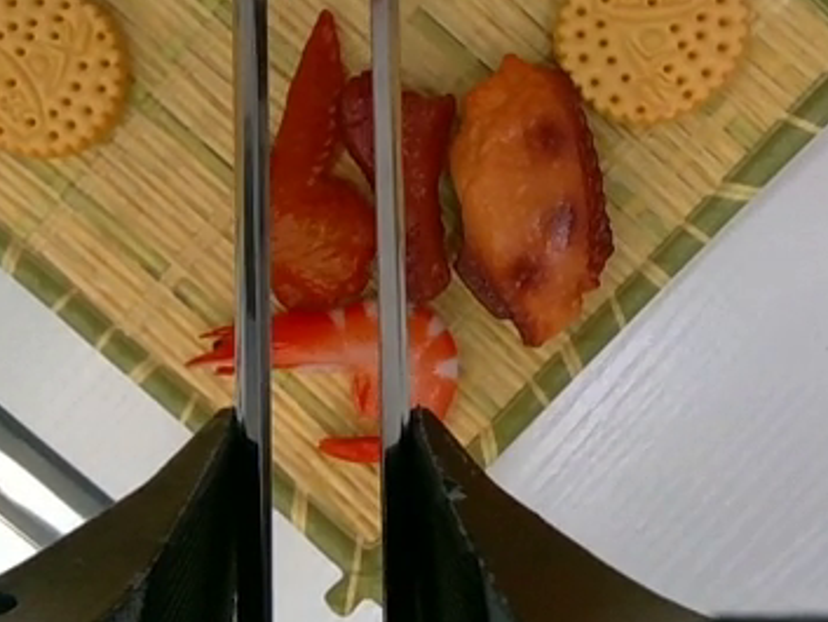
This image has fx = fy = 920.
What's the camera's distance to the round cracker at (655,19)?
Answer: It's roughly 0.235 meters from the lens.
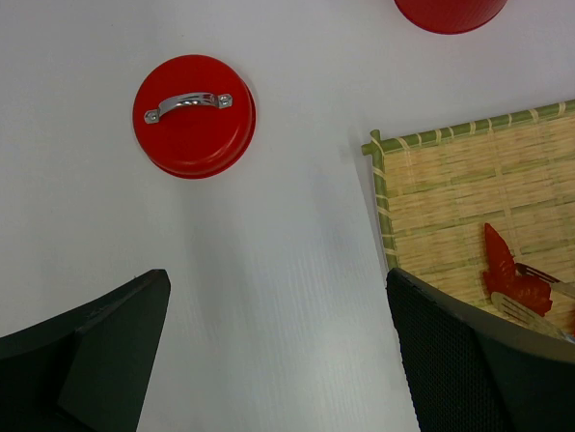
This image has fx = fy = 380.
What's the camera's distance to the round red lid?
Answer: It's roughly 0.319 meters from the lens.
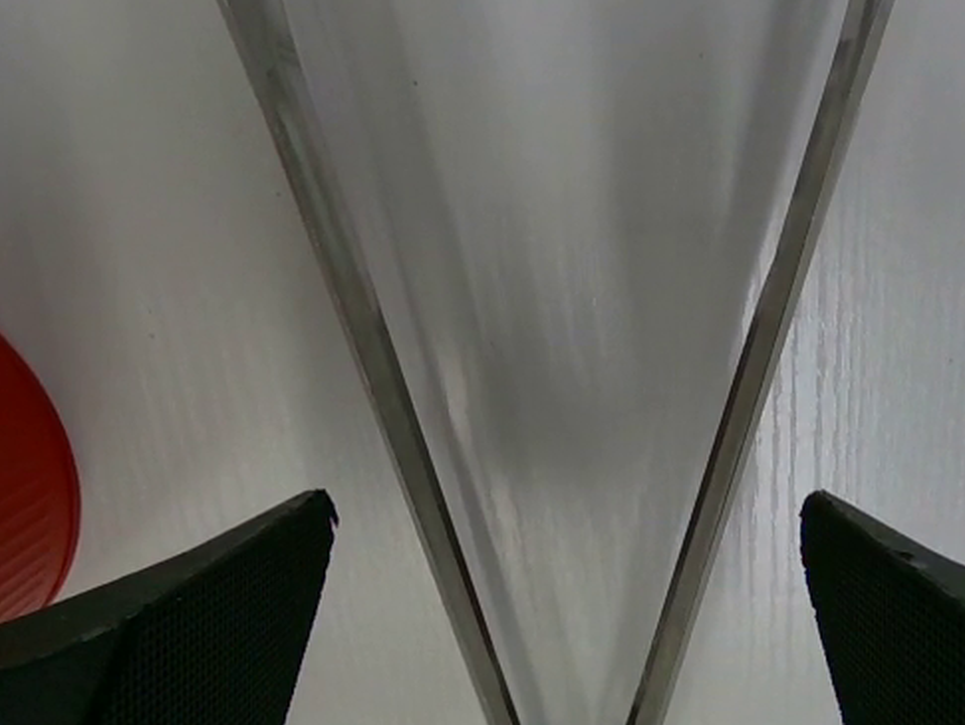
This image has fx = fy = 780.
What's the camera's distance to the red lid?
Answer: It's roughly 0.157 meters from the lens.
